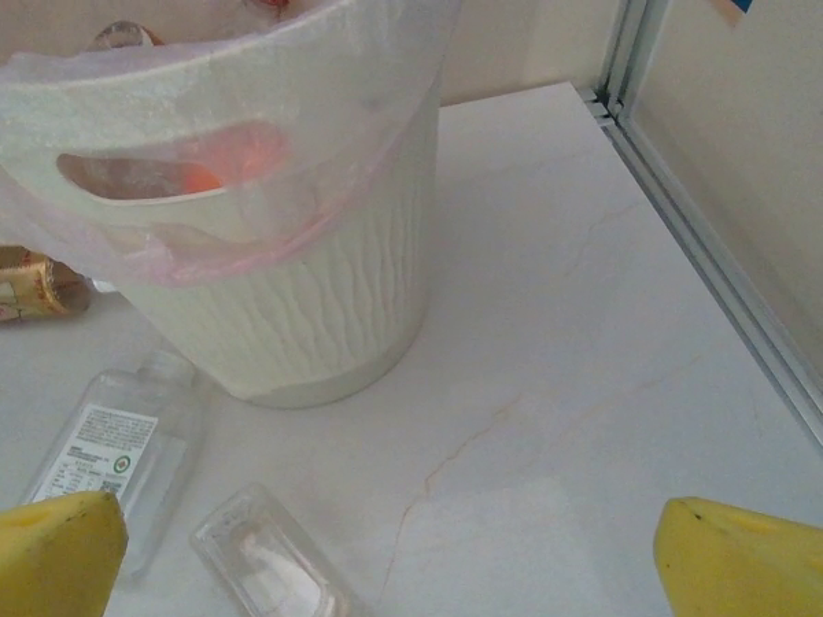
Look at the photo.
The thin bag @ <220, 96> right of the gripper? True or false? false
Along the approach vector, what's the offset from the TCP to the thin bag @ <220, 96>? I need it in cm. Around 12.5 centimeters to go.
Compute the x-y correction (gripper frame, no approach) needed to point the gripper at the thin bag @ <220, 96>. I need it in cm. The gripper should go 5.6 centimeters to the left and 6.1 centimeters up.
